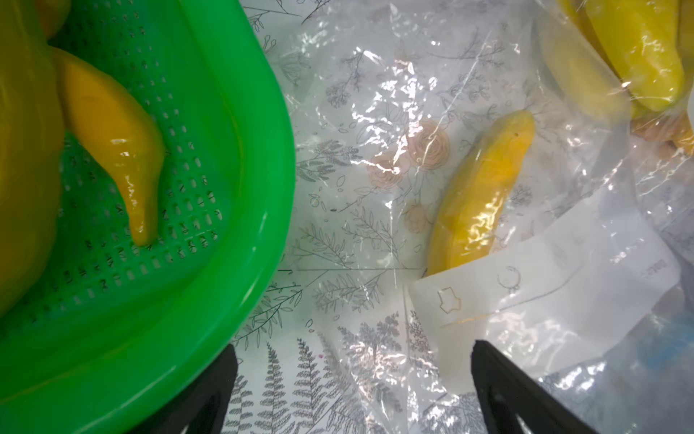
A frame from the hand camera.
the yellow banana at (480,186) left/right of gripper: right
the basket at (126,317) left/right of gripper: left
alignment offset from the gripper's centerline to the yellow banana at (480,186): right 0.083 m, then up 0.033 m
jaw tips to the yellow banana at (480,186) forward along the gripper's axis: 0.085 m
